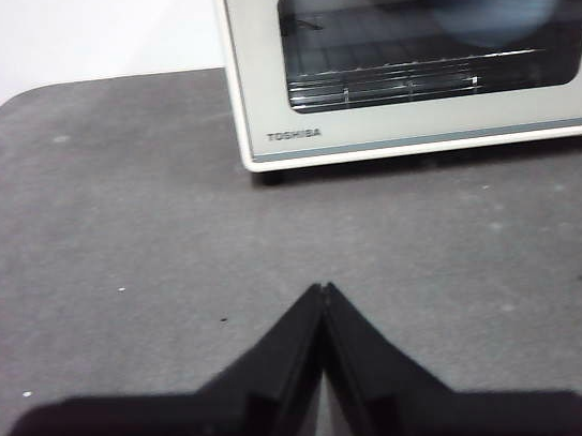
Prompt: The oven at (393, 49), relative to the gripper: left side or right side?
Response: Right, no doubt.

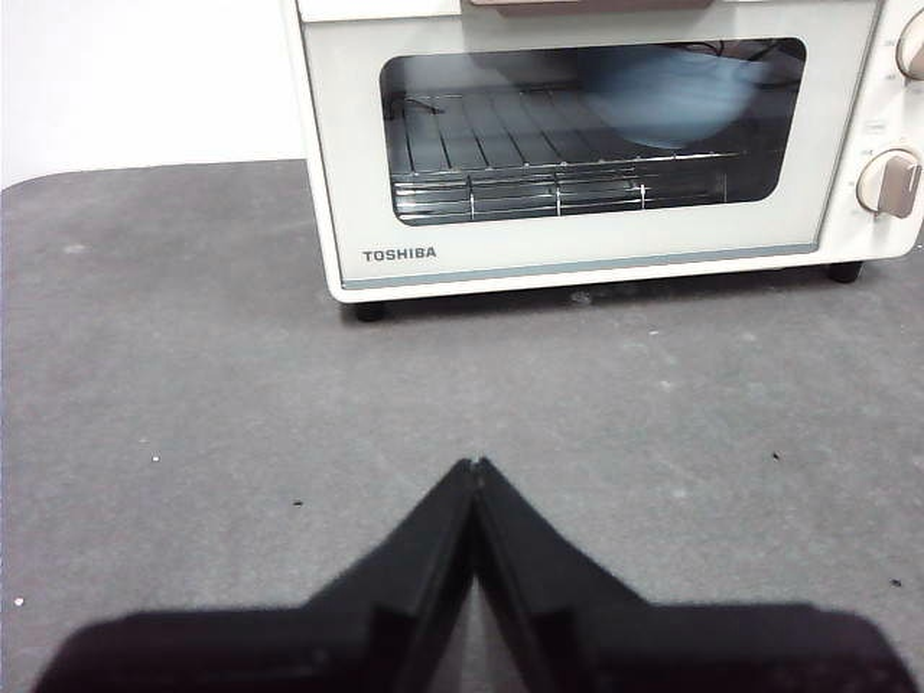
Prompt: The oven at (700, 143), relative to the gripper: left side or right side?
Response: Right, no doubt.

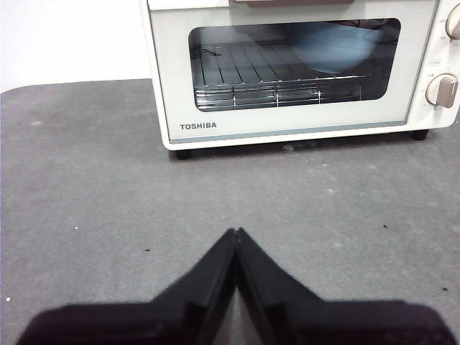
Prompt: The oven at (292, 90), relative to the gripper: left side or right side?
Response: Right, no doubt.

